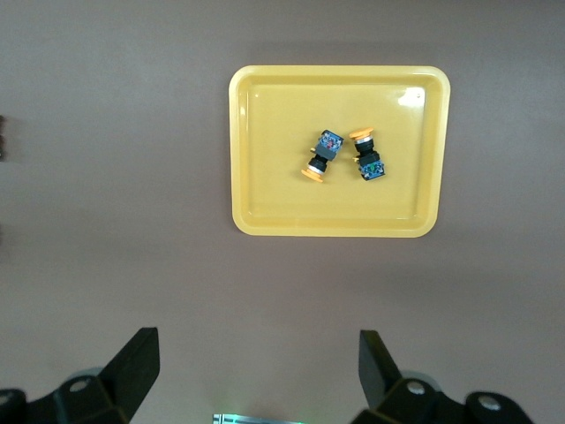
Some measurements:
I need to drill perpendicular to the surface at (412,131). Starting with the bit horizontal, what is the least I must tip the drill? About 89°.
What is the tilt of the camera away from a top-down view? About 13°.
